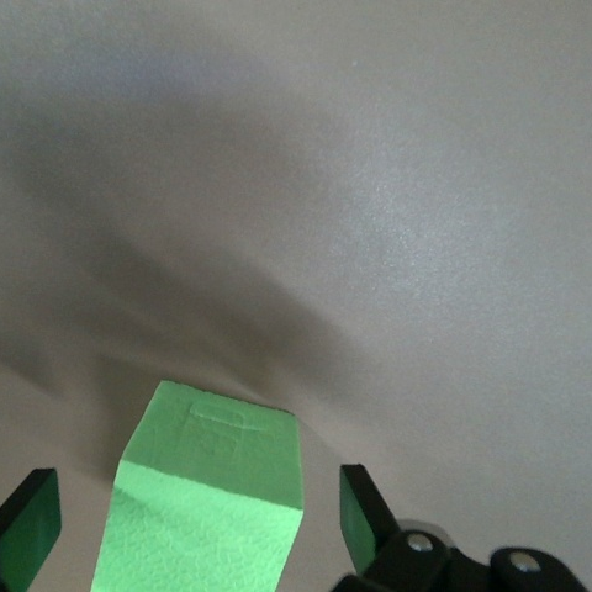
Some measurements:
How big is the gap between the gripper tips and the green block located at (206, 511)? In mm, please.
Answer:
20 mm from the fingertips.
